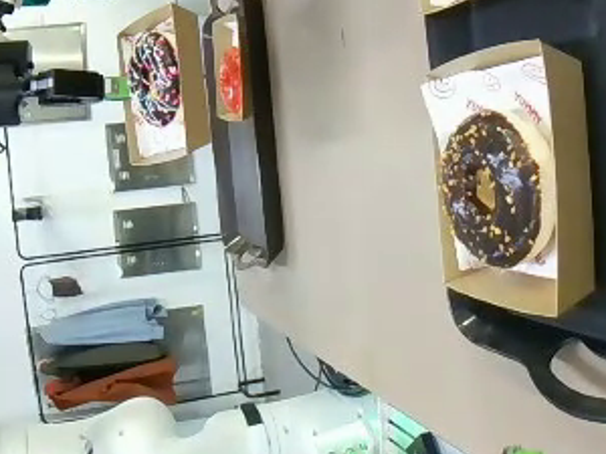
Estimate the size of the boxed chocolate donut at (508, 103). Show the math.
Real size ≈ 14.6 cm
Opposite edges: (500, 48), (518, 310)
Size in pixels = sqrt((518 - 500)^2 + (310 - 48)^2) = 263 px
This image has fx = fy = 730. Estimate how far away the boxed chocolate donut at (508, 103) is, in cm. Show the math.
Depth = focal length * real size / size in pixels = 730 * 14.6 / 263 = 40.5 cm
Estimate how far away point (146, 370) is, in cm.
419.0
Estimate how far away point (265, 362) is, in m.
4.465
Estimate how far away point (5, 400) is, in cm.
417.8
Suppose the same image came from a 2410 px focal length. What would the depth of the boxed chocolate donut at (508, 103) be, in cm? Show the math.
Depth = focal length * real size / size in pixels = 2410 * 14.6 / 263 = 133.8 cm
